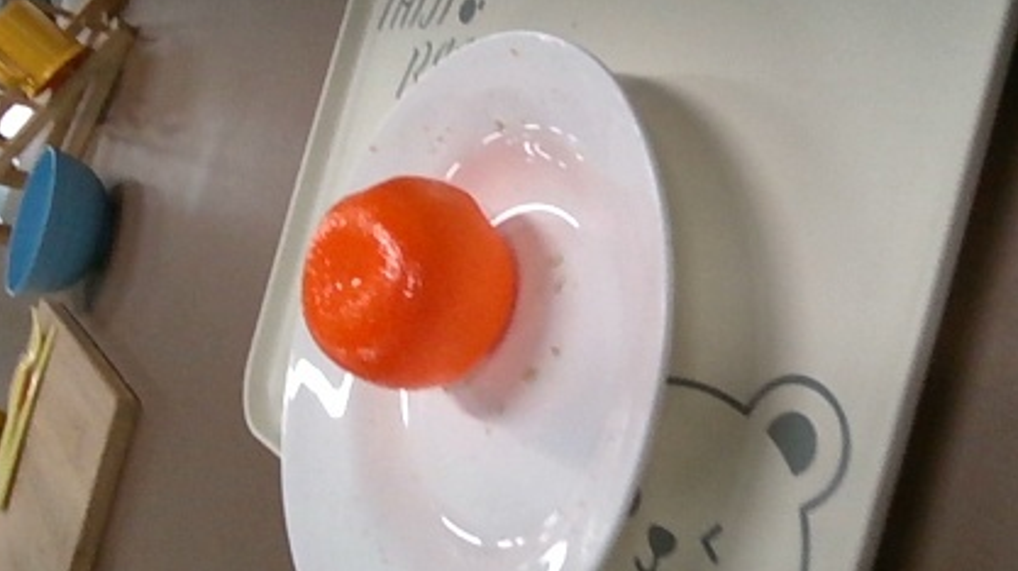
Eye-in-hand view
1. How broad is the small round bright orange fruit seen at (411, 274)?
Around 7.2 cm
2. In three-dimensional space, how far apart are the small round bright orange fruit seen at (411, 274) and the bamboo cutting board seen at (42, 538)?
Around 58.8 cm
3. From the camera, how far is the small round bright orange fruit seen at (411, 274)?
Around 30.2 cm
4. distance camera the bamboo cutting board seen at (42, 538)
Around 71.3 cm
